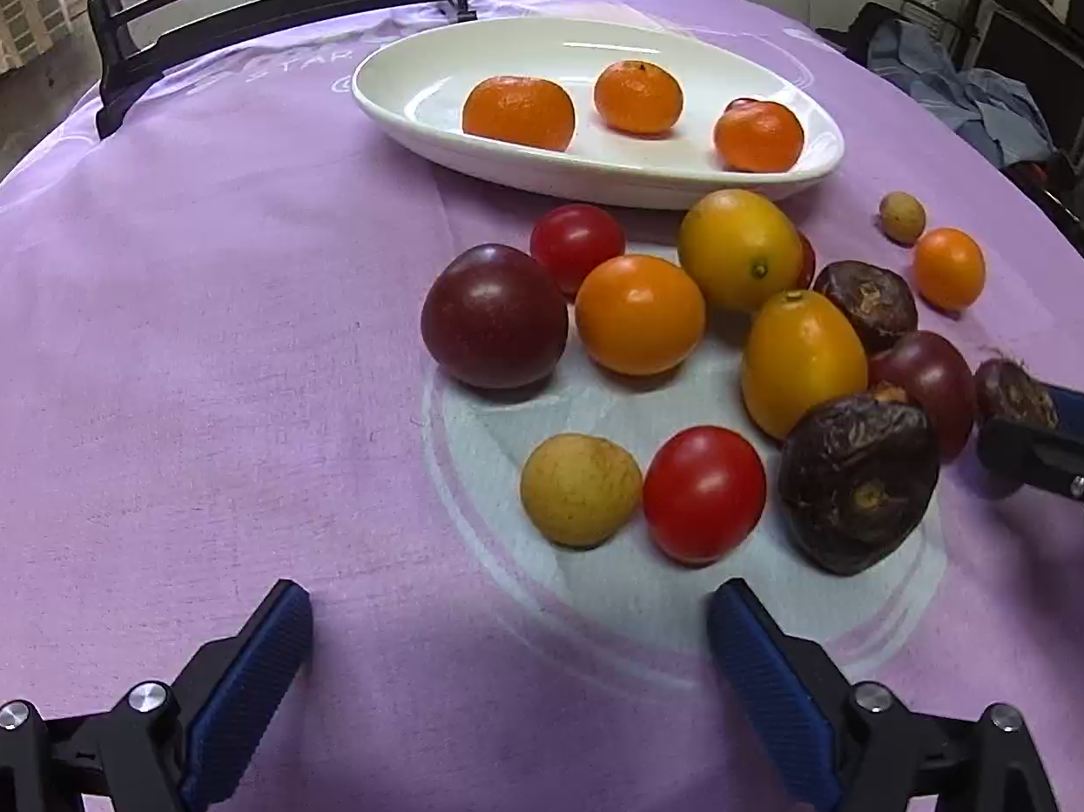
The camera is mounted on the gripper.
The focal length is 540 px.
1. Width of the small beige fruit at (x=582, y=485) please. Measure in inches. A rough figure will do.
1in or so.
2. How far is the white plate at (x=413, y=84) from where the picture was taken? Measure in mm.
Around 248mm.
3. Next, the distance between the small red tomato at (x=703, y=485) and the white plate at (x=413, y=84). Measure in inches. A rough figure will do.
11in or so.
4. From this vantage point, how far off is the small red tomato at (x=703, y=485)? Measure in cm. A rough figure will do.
Somewhere near 11cm.
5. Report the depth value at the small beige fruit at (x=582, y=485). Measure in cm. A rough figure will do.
Its depth is about 11cm.
